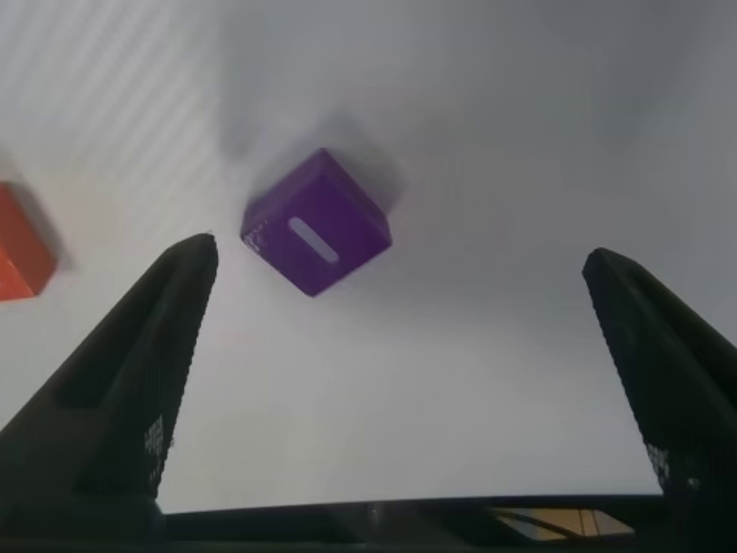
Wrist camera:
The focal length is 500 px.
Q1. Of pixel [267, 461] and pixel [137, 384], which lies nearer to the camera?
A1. Should be pixel [137, 384].

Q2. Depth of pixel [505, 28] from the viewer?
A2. It's roughly 4.6 inches from the lens.

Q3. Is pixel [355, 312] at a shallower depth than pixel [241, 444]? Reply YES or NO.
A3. YES

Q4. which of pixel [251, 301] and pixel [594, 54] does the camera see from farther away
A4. Farther: pixel [251, 301]

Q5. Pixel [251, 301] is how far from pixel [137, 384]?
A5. It comes to 3.3 inches.

